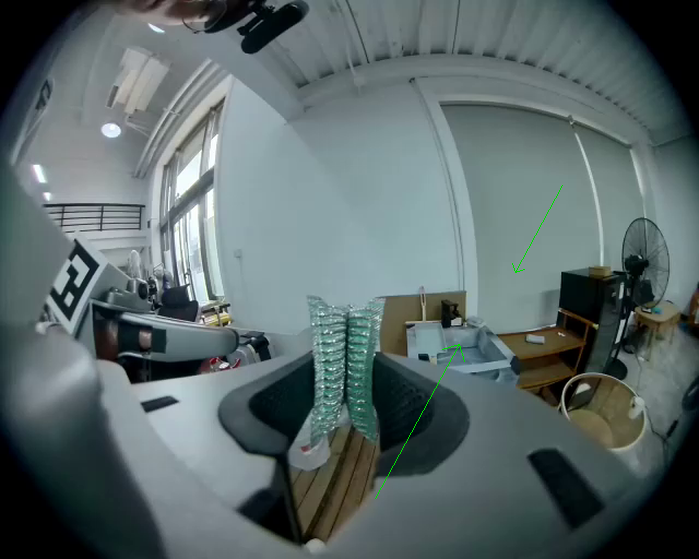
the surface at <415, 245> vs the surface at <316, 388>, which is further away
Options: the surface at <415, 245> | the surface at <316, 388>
the surface at <415, 245>
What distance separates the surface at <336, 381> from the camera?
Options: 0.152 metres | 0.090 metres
0.090 metres
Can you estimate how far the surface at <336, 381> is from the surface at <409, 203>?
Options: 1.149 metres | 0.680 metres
1.149 metres
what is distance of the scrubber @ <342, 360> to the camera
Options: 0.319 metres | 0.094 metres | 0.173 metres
0.094 metres
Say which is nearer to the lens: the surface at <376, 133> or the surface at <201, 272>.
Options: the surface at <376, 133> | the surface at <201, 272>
the surface at <376, 133>
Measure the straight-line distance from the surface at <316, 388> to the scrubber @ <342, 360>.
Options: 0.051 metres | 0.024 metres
0.024 metres
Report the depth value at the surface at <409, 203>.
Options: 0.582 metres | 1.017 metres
1.017 metres
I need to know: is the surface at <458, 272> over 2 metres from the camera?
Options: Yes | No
No
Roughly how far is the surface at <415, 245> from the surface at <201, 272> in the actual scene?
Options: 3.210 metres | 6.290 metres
3.210 metres
